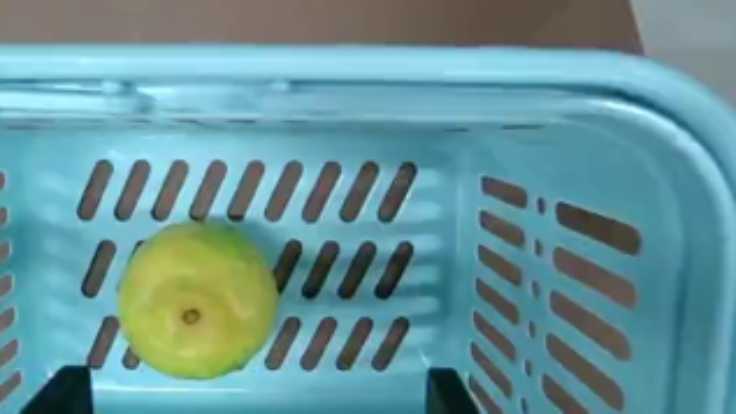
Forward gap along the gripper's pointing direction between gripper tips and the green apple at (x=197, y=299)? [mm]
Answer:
118
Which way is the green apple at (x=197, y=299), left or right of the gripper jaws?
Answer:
left
